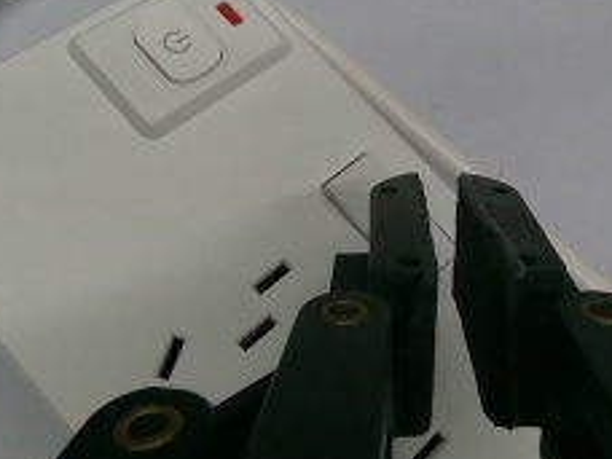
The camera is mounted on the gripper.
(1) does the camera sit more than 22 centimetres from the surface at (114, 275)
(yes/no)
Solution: No.
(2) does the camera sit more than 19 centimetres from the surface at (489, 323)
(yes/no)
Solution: No.
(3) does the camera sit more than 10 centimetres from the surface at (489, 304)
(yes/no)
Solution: No.
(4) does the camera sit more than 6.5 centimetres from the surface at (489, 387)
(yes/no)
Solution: Yes.
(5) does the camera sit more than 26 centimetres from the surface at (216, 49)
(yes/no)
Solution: No.
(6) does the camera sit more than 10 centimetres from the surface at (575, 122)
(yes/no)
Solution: Yes.
